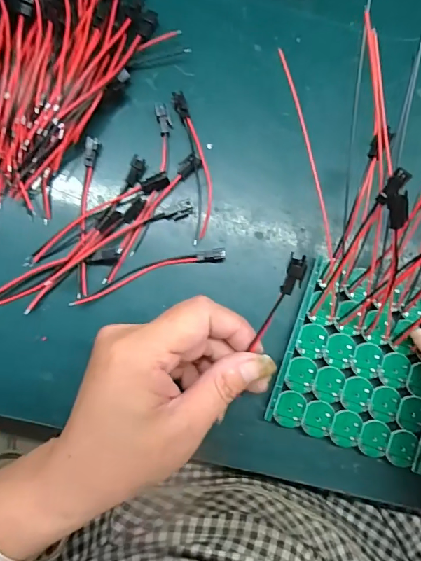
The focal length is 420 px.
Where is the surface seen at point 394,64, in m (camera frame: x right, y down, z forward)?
(0.130, -0.153, 0.295)

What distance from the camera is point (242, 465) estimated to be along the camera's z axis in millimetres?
258

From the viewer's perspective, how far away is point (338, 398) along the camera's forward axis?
258 mm

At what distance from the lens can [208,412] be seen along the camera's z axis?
0.672 feet

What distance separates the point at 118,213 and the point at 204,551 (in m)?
0.239

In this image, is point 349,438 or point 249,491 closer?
point 349,438

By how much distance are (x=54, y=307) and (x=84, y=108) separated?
0.127 meters

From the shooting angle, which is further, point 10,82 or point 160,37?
point 160,37

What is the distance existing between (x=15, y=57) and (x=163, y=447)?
238 millimetres

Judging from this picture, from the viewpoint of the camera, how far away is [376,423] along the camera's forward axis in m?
0.258

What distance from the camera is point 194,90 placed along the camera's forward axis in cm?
28.4

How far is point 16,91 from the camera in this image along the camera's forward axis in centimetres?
25.1

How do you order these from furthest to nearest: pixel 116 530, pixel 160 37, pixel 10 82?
pixel 116 530
pixel 160 37
pixel 10 82

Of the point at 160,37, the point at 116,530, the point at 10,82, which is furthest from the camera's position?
the point at 116,530

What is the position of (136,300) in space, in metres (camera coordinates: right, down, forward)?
(-0.048, 0.013, 0.273)

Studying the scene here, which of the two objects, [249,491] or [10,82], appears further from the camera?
[249,491]

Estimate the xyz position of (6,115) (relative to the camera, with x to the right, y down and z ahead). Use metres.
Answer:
(-0.122, -0.099, 0.252)

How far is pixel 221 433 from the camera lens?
0.845 ft

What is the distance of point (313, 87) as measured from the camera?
0.287 meters

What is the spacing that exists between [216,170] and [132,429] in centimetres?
17.3

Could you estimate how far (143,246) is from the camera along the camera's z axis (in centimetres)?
27.4

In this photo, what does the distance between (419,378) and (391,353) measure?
0.073 feet

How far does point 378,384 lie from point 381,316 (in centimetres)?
4.3
